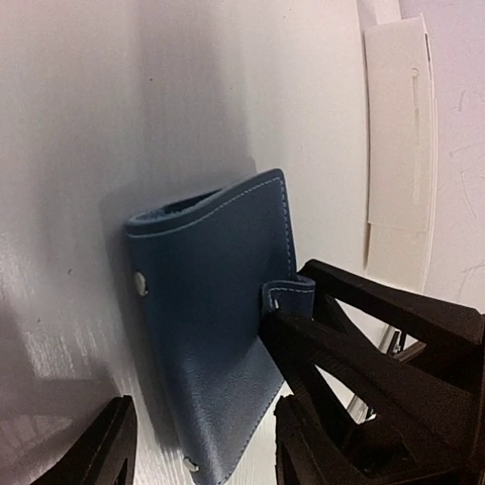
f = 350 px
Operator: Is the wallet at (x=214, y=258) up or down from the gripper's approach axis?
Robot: Up.
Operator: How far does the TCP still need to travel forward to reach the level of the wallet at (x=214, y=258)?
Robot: Approx. 2.6 centimetres.
